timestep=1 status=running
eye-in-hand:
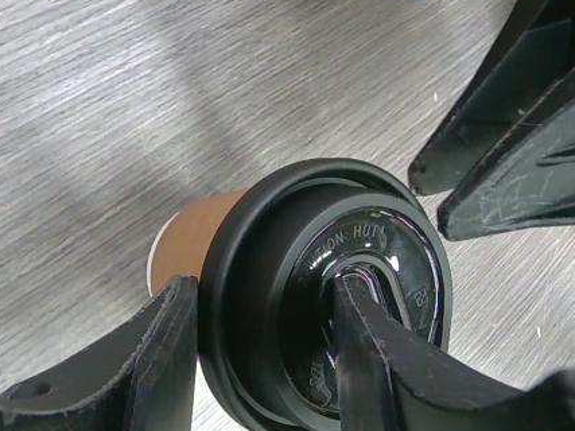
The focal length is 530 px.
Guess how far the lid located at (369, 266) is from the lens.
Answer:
approx. 15.3 cm
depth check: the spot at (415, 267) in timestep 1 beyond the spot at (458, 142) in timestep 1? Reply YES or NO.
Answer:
NO
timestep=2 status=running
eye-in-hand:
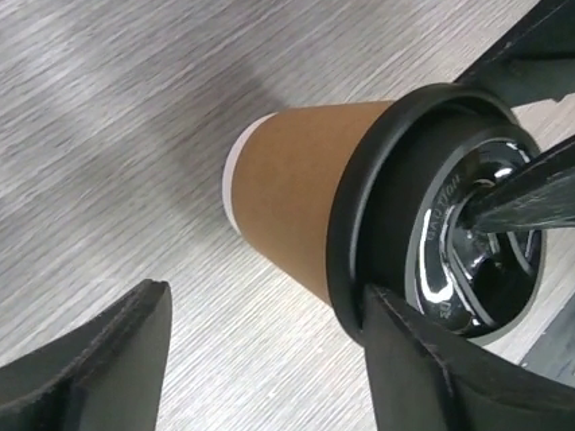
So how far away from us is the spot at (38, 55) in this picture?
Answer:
approx. 16.9 cm
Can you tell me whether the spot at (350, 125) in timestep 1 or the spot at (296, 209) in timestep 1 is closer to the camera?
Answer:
the spot at (296, 209) in timestep 1
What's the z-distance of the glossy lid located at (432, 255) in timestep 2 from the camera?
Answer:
approx. 14.7 cm
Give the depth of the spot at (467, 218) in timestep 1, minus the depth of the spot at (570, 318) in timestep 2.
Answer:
-28.8 cm
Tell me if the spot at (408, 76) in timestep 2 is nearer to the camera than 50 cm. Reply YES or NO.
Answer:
YES
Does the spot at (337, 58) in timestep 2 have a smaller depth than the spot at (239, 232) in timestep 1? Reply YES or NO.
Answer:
NO
